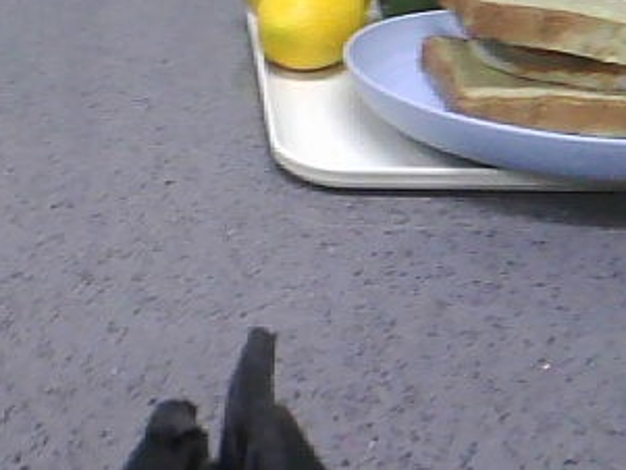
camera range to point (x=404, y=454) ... 13.1in.
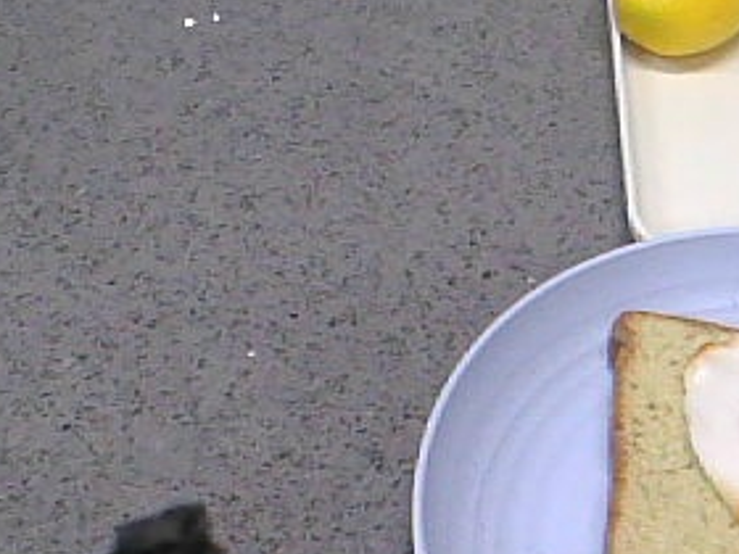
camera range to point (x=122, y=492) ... 15.5in.
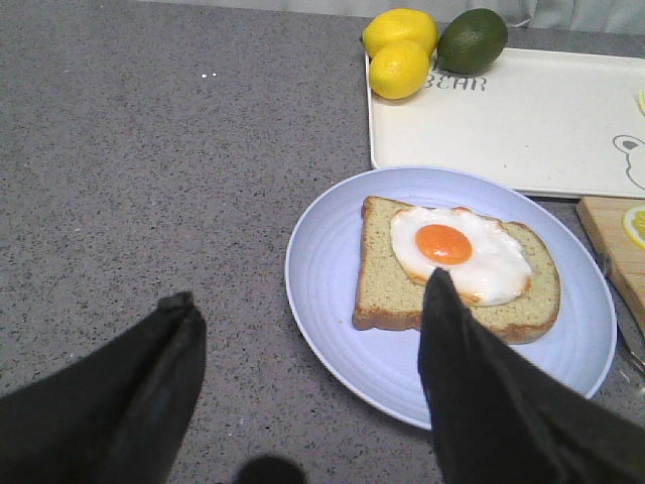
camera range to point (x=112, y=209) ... 16.2in.
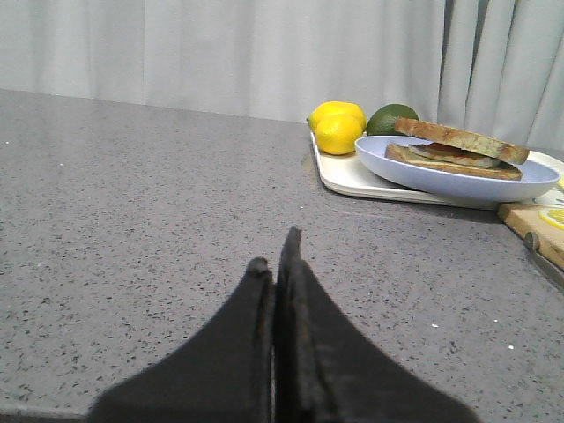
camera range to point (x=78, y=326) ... 9.2in.
